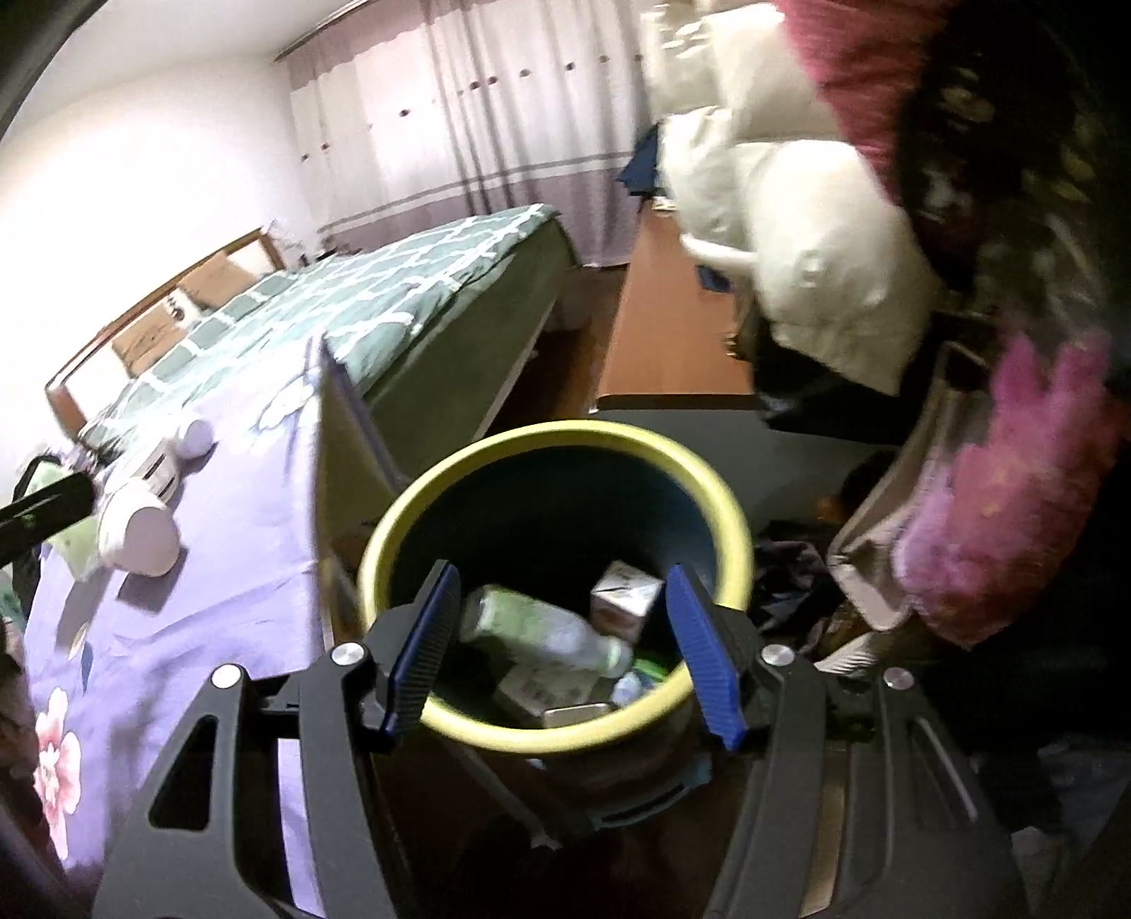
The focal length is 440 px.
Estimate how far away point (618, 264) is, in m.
2.69
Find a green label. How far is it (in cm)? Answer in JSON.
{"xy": [545, 630], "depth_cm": 33.7}
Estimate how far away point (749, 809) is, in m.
0.04
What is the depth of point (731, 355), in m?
0.60
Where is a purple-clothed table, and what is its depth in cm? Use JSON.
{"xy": [213, 566], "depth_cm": 21.5}
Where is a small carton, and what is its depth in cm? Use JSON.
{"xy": [626, 601], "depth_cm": 35.3}
